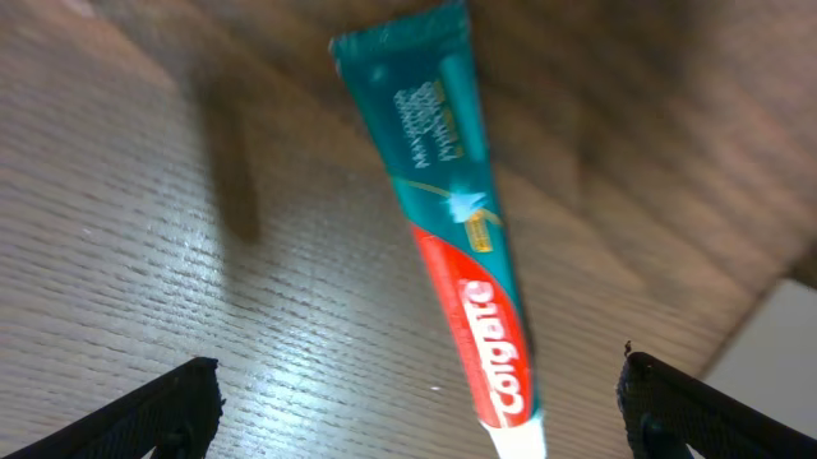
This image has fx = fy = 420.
Query: gap between jaw tips and the tube @ <404, 59>? Give it in centimetres.
Result: 7.5 cm
